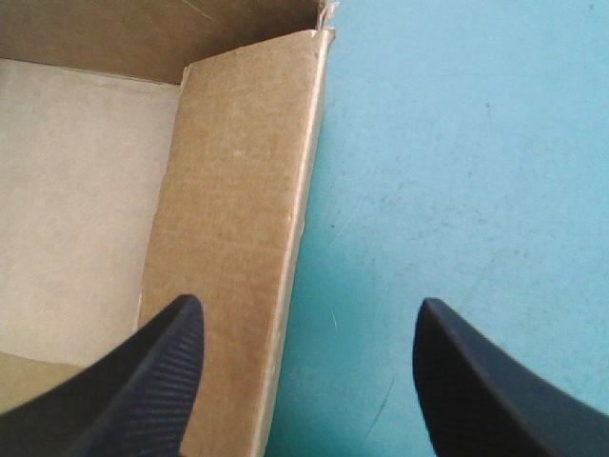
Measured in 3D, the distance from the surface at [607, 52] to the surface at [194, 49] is 9.6 in.
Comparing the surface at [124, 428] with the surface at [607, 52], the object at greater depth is the surface at [607, 52].
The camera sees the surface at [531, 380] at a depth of 3.3 in.
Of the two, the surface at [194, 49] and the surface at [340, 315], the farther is the surface at [340, 315].
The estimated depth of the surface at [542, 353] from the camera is 10.7 in.
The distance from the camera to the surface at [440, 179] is 11.1 in.
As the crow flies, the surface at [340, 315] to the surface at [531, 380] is 7.8 in.
